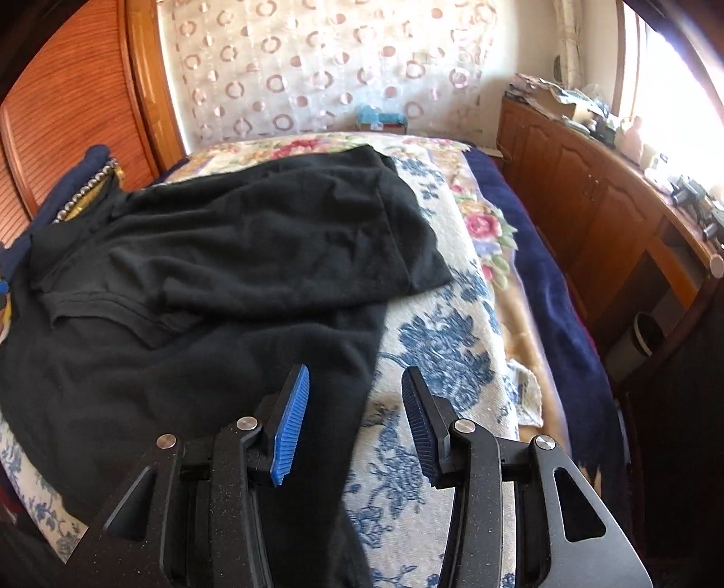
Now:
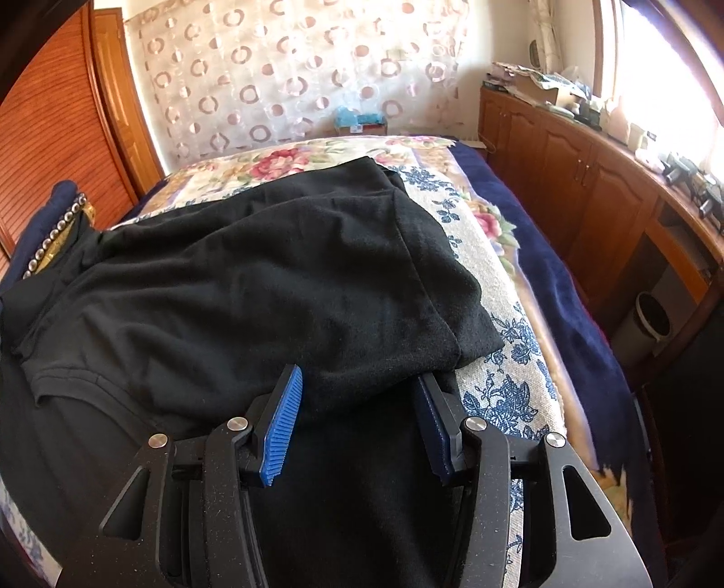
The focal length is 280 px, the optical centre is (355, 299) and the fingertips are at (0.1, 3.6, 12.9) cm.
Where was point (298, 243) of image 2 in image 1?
[300, 197]
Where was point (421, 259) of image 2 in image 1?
[392, 210]
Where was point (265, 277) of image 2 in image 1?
[271, 221]
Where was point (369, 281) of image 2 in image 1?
[350, 223]
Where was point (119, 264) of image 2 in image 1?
[147, 215]
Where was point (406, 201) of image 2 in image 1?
[391, 175]
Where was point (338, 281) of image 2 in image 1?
[326, 222]
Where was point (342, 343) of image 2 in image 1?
[321, 262]
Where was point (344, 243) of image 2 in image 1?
[335, 197]
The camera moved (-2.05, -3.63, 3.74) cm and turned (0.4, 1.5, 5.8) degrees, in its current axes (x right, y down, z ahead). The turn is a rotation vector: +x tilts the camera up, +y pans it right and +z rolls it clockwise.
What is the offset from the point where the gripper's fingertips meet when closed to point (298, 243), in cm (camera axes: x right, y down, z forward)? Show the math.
Same point in image 1: (300, 197)
Lens distortion: too large to triangulate
Depth by eye ≈ 16.1 cm
Right of the camera = (x - centre x) * depth / focal length = (298 - 355) * 16.1 / 280 = -3.3 cm
Down from the camera = (y - centre y) * depth / focal length = (243 - 299) * 16.1 / 280 = -3.2 cm
Offset = (right, down, depth) - fingertips = (-3.3, -3.2, 16.1) - (0.1, 3.6, 12.9) = (-3.4, -6.8, 3.2) cm
If I closed now, would that point be between the fingertips? no
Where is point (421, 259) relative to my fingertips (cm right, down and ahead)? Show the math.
Same point in image 1: (392, 210)
Lens distortion: small
Without the rotation = (392, 210) rotated by (-0.4, -1.5, -5.8) degrees = (375, 209)
Disparity in y = 209 - 259 = -50 px
Pixels from centre = 209 - 299 = -90 px
Depth = (focal length * move down - pixels from centre * move ahead) / disparity = (280 * (-3.63) - (-90) * 3.74) / (-50) = (-1016.4 - (-336.6)) / (-50) = -679.8 / (-50) = 13.6 cm
Right of the camera = (x - centre x) * depth / focal length = (421 - 355) * 13.6 / 280 = 3.2 cm
Down from the camera = (y - centre y) * depth / focal length = (259 - 299) * 13.6 / 280 = -1.9 cm
Offset = (right, down, depth) - fingertips = (3.2, -1.9, 13.6) - (0.1, 3.6, 12.9) = (3.1, -5.5, 0.7) cm
If I closed now, would that point be between the fingertips? no
